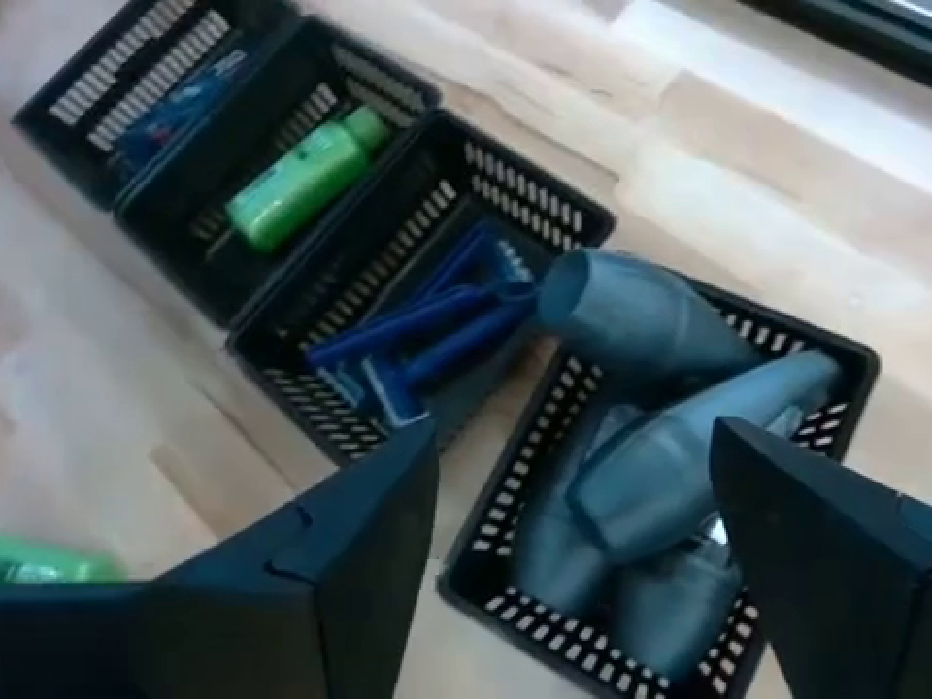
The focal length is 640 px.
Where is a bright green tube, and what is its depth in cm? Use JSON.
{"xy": [303, 177], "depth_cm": 34.4}
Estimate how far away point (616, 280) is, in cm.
21.8
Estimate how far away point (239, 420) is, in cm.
33.6
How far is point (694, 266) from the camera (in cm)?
31.4
